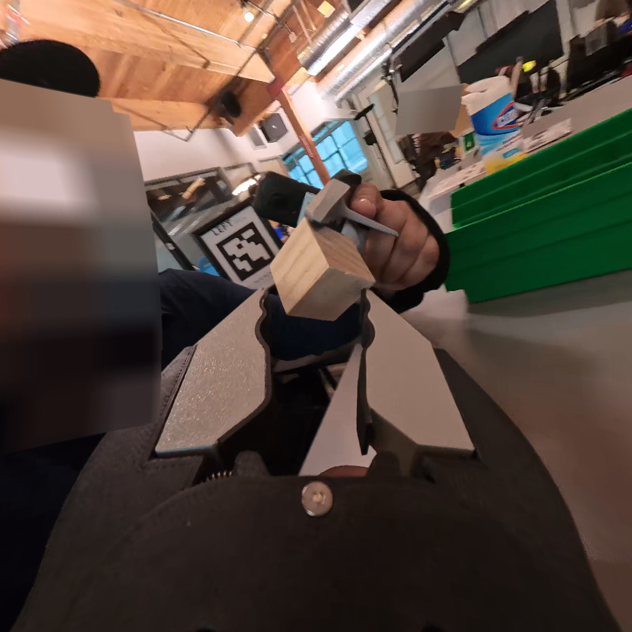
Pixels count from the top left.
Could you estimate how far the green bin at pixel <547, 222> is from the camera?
9.8 inches.
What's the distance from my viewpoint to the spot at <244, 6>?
124.7 inches.
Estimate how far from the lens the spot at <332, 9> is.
144.6 inches.
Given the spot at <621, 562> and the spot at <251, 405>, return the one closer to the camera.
The spot at <251, 405>.
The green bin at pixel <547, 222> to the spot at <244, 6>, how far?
187.5 inches.
